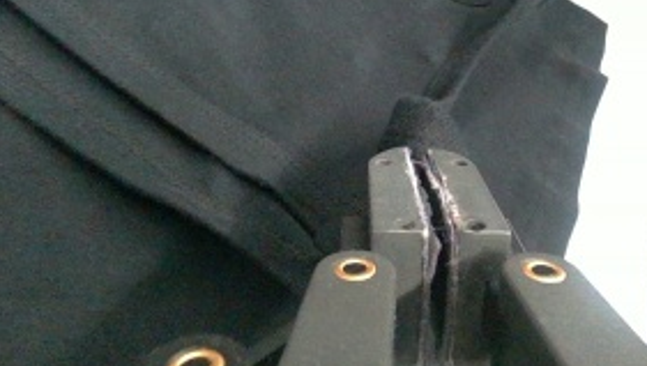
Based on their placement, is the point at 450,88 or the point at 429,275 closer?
the point at 429,275

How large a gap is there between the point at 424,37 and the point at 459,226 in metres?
0.172

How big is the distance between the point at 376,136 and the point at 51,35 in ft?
0.368

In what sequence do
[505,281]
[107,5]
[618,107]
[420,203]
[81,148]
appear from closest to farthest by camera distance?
1. [505,281]
2. [420,203]
3. [81,148]
4. [107,5]
5. [618,107]

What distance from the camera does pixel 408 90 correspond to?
0.694ft

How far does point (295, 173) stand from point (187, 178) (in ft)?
0.113

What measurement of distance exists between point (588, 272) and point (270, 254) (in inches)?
5.46

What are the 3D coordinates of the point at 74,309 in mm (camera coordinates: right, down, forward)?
(-59, 30, 128)

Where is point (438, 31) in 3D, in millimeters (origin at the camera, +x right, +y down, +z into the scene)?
(57, -75, 239)

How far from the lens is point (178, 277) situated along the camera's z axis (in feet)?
0.459

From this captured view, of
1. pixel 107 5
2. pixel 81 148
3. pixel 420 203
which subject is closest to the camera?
pixel 420 203

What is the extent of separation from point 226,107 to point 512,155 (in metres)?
0.123

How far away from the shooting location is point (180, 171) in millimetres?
154

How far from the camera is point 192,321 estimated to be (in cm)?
12.9

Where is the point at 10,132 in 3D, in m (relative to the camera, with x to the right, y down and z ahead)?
(-0.084, -0.014, 0.143)

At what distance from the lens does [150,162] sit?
15.2 centimetres

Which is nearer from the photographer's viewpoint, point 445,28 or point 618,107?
point 445,28

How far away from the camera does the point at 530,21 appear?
0.921 feet

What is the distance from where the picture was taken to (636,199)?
237 mm

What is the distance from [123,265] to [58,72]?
0.064 m

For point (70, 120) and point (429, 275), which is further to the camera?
point (70, 120)

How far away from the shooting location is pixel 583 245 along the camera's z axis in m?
0.207

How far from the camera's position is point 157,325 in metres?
0.132
